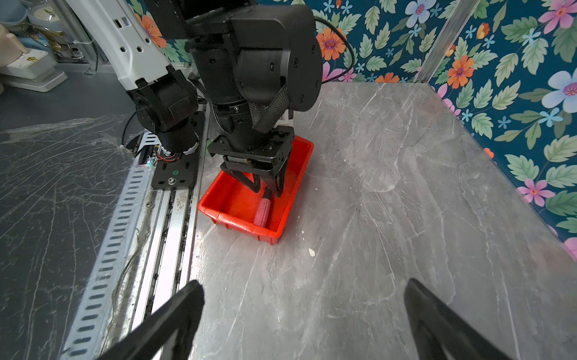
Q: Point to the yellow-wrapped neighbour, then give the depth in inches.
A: No yellow-wrapped neighbour in this image.
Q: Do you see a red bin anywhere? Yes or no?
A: Yes.
